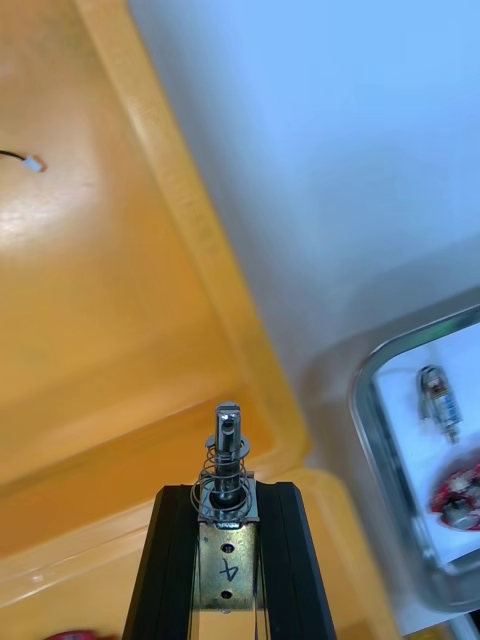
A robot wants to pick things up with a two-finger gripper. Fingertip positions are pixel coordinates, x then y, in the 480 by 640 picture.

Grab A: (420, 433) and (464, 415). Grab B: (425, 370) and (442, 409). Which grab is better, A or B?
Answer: A

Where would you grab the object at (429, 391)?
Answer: [[413, 418], [463, 399]]

